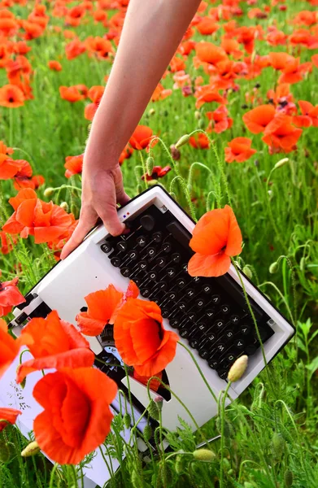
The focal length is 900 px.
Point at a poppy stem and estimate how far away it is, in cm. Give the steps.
Location: (254, 319)
Opposite edges: (231, 257), (272, 389)
Span in the image = √((272 − 231)² + (389 − 257)²) = 138 px
Real span ≈ 14.6 cm
Distance from the camera = focal length × real span / span in the image = 900 × 14.6 / 138 = 95.2 cm
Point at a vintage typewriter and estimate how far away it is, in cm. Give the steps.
Location: (176, 300)
Opposite edges: (79, 246), (259, 371)
Span in the image = √((259 − 79)² + (371 − 246)²) = 219 px
Real span ≈ 25.6 cm
Distance from the camera = focal length × real span / span in the image = 900 × 25.6 / 219 = 105.2 cm
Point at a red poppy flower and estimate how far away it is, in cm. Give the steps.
Location: (73, 412)
Opposite edges: (57, 462), (88, 368)
Span in the image = √((88 − 57)² + (462 − 368)²) = 99 px
Real span ≈ 8.8 cm
Distance from the camera = focal length × real span / span in the image = 900 × 8.8 / 99 = 80.0 cm
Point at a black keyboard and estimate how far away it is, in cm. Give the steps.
Location: (185, 293)
Opposite edges: (127, 221), (250, 355)
Span in the image = √((250 − 127)² + (355 − 221)²) = 182 px
Real span ≈ 21.3 cm
Distance from the camera = focal length × real span / span in the image = 900 × 21.3 / 182 = 105.3 cm
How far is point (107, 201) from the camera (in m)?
1.024
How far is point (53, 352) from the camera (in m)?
0.830
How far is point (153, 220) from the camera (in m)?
1.053
